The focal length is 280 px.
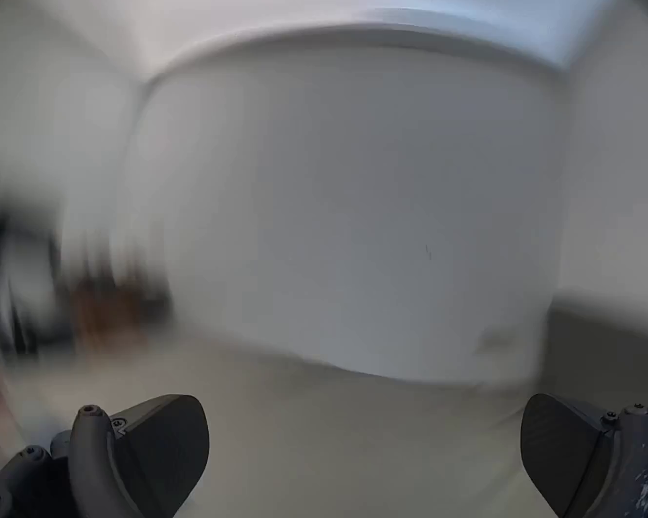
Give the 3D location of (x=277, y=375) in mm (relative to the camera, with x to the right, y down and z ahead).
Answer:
(-235, 553, 1248)

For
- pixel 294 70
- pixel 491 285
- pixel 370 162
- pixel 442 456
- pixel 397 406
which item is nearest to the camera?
pixel 442 456

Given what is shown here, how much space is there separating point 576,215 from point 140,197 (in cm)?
270.2

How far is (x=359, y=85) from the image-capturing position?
133.7cm

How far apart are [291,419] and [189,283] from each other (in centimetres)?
115.0

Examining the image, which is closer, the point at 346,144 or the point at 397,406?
the point at 397,406

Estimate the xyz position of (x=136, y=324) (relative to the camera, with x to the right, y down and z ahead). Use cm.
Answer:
(-118.0, 39.5, 146.1)

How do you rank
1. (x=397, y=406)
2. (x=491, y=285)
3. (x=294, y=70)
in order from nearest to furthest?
(x=397, y=406) < (x=491, y=285) < (x=294, y=70)

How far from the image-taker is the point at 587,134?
71.2cm

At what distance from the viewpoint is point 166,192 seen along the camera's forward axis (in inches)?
68.47

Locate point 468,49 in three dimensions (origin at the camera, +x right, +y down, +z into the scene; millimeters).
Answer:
(772, -1222, 1137)

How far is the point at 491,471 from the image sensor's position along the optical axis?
508 millimetres

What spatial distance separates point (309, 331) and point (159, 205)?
1.38m

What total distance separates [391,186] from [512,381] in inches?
45.04

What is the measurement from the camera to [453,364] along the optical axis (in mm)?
1180

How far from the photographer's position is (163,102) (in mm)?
1799

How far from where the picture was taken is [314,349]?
140.4 centimetres

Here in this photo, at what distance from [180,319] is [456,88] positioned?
2.19 metres

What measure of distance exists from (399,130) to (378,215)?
45.9 centimetres

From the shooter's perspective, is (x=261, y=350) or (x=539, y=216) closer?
(x=539, y=216)

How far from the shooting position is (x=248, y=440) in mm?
754

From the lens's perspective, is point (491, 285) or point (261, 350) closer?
point (491, 285)

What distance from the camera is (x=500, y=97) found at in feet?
3.64
